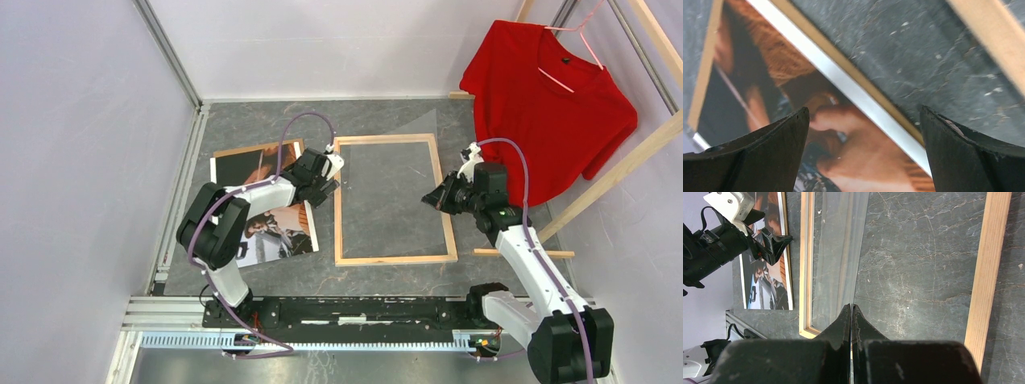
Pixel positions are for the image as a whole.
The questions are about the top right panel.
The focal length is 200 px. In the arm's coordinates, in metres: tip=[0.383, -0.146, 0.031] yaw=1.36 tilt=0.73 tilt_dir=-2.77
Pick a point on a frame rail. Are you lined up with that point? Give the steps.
Frame rail: at (997, 37)
Where the gripper would land if lowered straight down: (873, 103)
Offset right in the picture ≈ 0.080 m
Offset up in the picture ≈ 0.055 m
Picture right, in the arm's axes = (cos(yaw), sin(yaw)) = (cos(1.36), sin(1.36)) = (0.209, 0.978)
Picture up, in the arm's axes = (-sin(yaw), cos(yaw)) = (-0.978, 0.209)
Move = offset right * picture right + offset up * picture up = 0.080 * (0.209, 0.978) + 0.055 * (-0.978, 0.209) = (-0.037, 0.090) m
Goal = tip + move = (0.383, -0.146) + (-0.037, 0.090) = (0.346, -0.056) m
Length of the move = sqrt((-0.037)^2 + 0.090^2) = 0.097 m
Lined up (within 0.02 m)? 0.097 >= 0.02, so no
